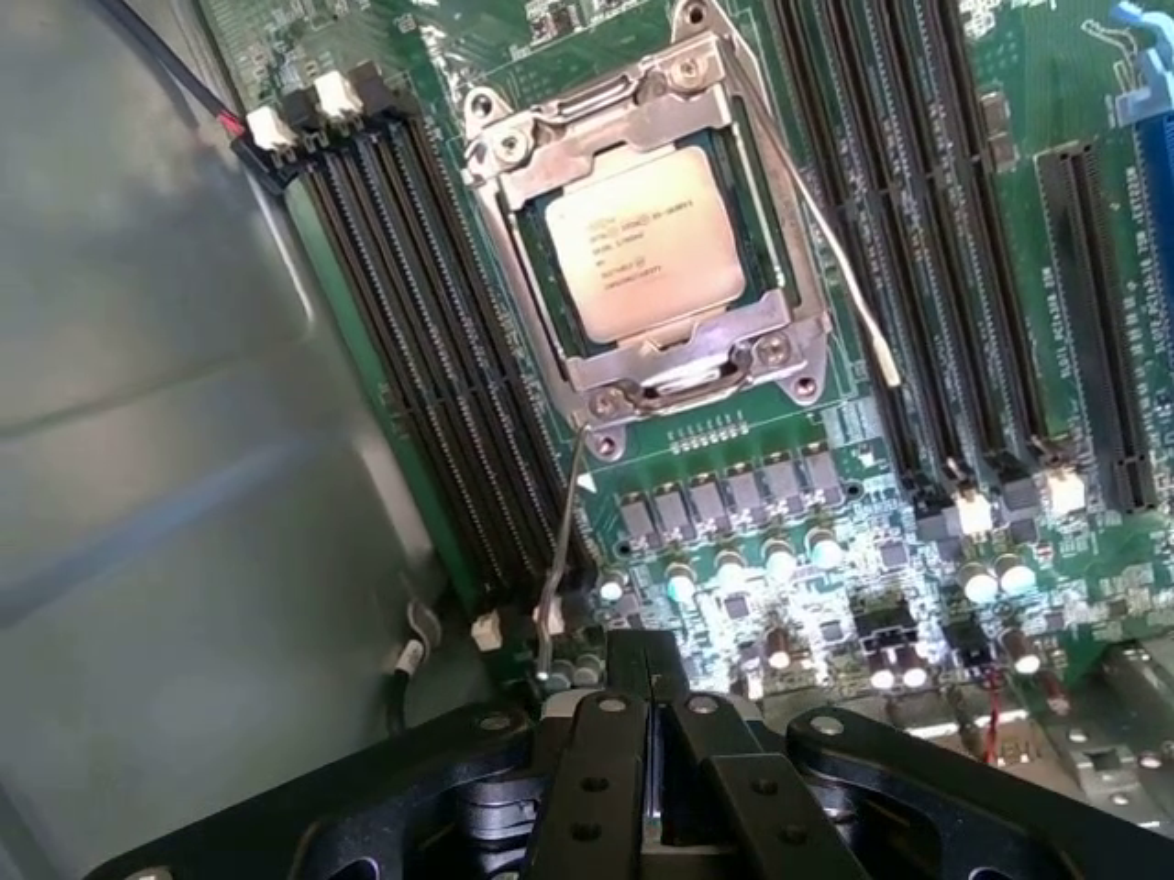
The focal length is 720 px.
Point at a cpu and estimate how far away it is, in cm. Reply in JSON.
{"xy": [644, 242], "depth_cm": 17.8}
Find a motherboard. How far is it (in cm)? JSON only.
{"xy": [881, 532], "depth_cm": 19.8}
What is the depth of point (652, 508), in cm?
20.7
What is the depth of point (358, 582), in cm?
19.4
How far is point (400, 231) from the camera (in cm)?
19.6
